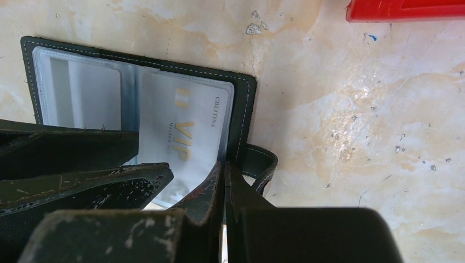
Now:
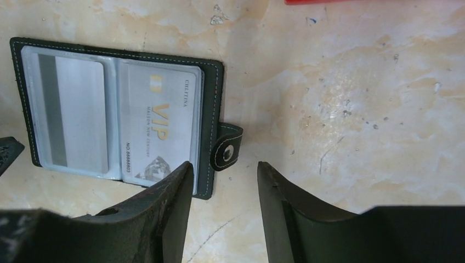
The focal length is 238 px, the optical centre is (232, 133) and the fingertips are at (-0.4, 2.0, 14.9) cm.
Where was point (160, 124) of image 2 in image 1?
[183, 143]
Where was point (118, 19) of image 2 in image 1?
[139, 20]
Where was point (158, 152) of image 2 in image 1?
[178, 173]
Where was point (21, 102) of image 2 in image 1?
[32, 106]
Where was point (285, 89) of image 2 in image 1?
[327, 115]
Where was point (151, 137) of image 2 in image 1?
[171, 156]
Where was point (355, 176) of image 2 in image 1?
[399, 218]
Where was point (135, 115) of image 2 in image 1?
[155, 131]
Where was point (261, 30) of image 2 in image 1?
[306, 45]
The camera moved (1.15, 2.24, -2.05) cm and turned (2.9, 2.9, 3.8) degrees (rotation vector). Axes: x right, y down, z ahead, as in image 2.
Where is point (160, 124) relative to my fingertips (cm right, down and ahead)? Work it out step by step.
In image 1: (183, 143)
Lens distortion: small
Corrected for the turn = (183, 143) rotated by (-2.9, -2.9, -3.8) degrees = (171, 159)
Parallax in y = 159 - 124 = 35 px
Pixels from centre = 159 - 133 = 26 px
Depth = (focal length * move down - pixels from centre * move ahead) / parallax = (238 * 2.24 - 26 * (-2.05)) / 35 = (533.12 - (-53.3)) / 35 = 586.42 / 35 = 16.8 cm
Right of the camera = (x - centre x) * depth / focal length = (160 - 232) * 16.8 / 238 = -5.1 cm
Down from the camera = (y - centre y) * depth / focal length = (124 - 133) * 16.8 / 238 = -0.6 cm
From the fingertips = (right, down, depth) - fingertips = (-5.1, -0.6, 16.8) - (-0.4, 2.0, 14.9) = (-4.7, -2.6, 1.9) cm
Between the fingers? no
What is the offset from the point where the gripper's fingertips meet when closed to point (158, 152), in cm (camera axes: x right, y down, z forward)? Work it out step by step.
In image 1: (178, 173)
Lens distortion: small
Corrected for the turn = (178, 173) rotated by (-2.9, -2.9, -3.8) degrees = (168, 190)
Parallax in y = 190 - 152 = 38 px
Pixels from centre = 190 - 133 = 57 px
Depth = (focal length * move down - pixels from centre * move ahead) / parallax = (238 * 2.24 - 57 * (-2.05)) / 38 = (533.12 - (-116.85)) / 38 = 649.97 / 38 = 17.1 cm
Right of the camera = (x - centre x) * depth / focal length = (158 - 232) * 17.1 / 238 = -5.3 cm
Down from the camera = (y - centre y) * depth / focal length = (152 - 133) * 17.1 / 238 = 1.4 cm
From the fingertips = (right, down, depth) - fingertips = (-5.3, 1.4, 17.1) - (-0.4, 2.0, 14.9) = (-4.9, -0.6, 2.2) cm
Between the fingers? no
